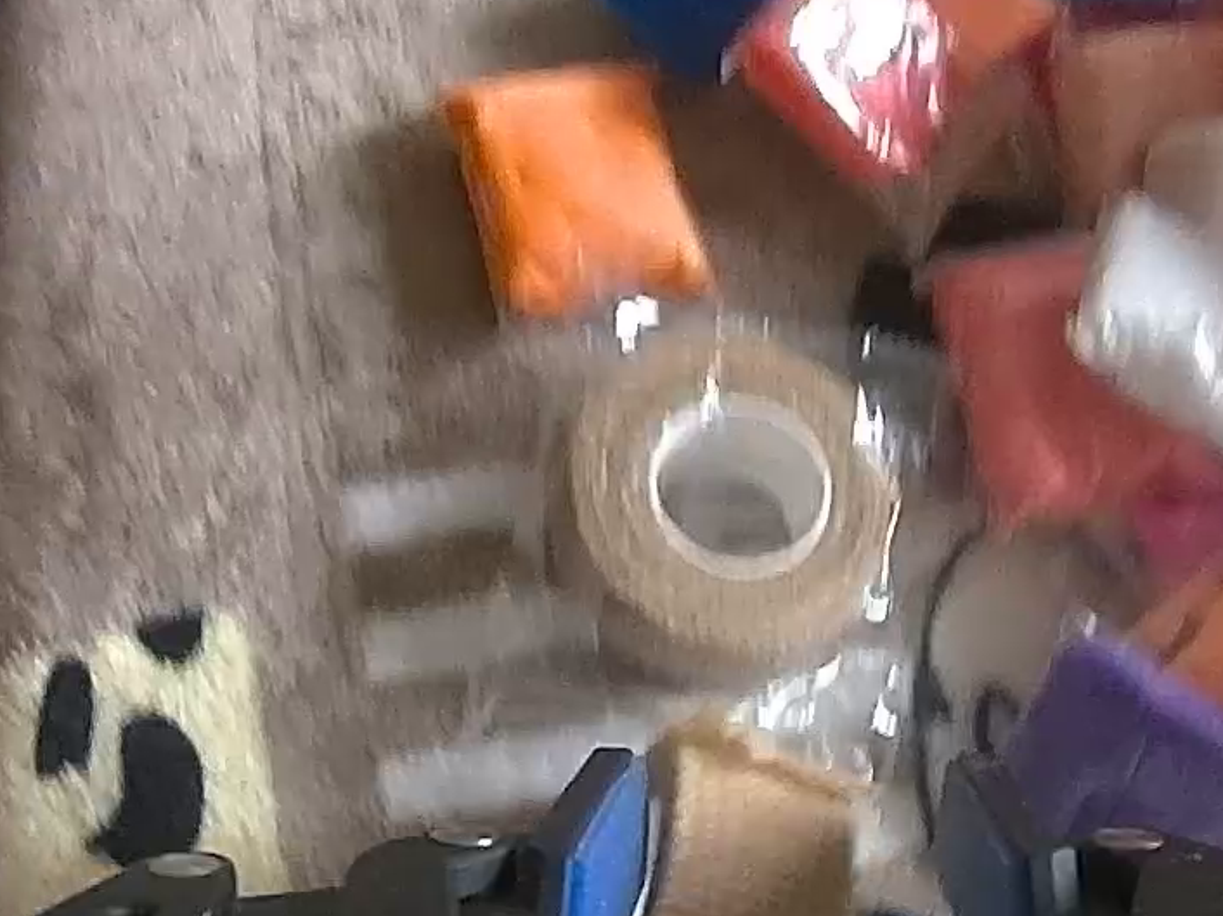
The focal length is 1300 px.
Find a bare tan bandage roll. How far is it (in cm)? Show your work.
Pixel: (719, 497)
Edges: (695, 681), (747, 339)
Apparent size = sqrt((747 - 695)**2 + (681 - 339)**2) = 346 px
Actual size ~ 5.4 cm
Depth = focal length * actual size / apparent size = 1300 * 5.4 / 346 = 20.3 cm
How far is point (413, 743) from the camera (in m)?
0.20
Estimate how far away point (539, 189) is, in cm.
22.3
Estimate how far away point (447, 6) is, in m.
0.26
